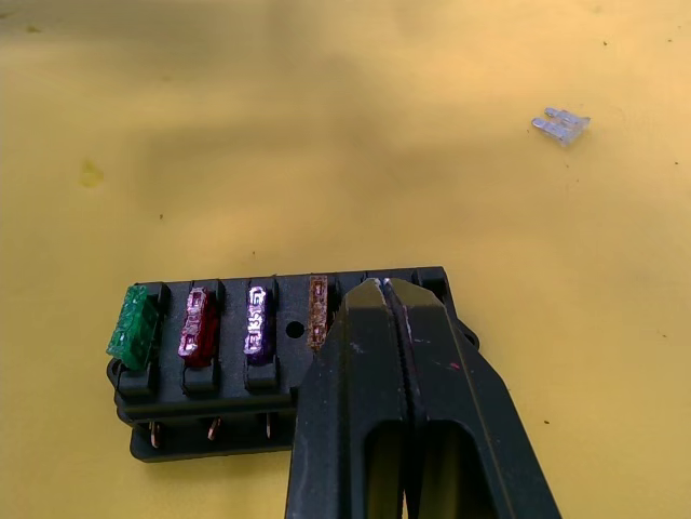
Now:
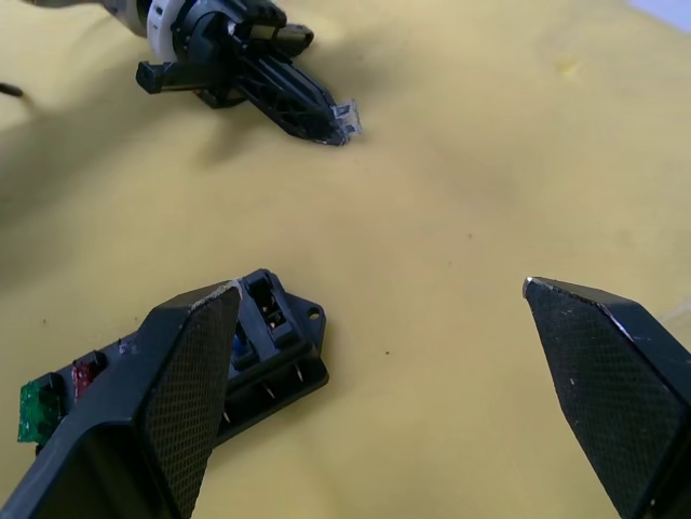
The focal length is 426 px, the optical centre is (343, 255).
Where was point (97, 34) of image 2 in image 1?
out of view
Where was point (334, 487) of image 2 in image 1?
out of view
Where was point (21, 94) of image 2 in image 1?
out of view
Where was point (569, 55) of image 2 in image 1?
out of view
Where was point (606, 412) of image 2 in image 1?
on the gripper
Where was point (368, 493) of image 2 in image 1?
out of view
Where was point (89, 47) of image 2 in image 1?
out of view
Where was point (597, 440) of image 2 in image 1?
on the gripper
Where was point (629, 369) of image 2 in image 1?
on the gripper
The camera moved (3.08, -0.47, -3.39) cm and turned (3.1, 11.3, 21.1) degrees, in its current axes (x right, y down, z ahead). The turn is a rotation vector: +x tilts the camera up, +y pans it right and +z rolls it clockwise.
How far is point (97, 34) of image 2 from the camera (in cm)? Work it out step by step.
Same point in image 1: out of view, so can't triangulate
Estimated depth ~ 30.1 cm
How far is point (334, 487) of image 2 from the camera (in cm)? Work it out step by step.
Same point in image 1: out of view, so can't triangulate
Estimated depth ~ 14.6 cm
